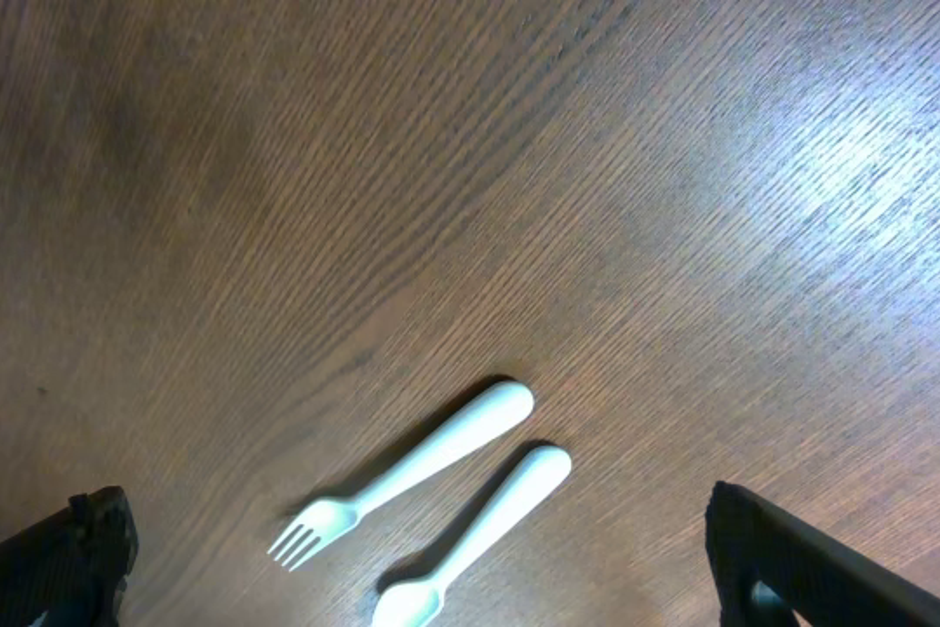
Query: In 3D, how far are the fingertips from the white spoon at (416, 601)? Give it in centimeters.
Result: The fingertips are 24.6 cm from the white spoon at (416, 601).
Query: What is the distance that the fingertips are from the fork at (498, 410)? Give it in centimeters.
Result: My estimate: 15.6 cm.
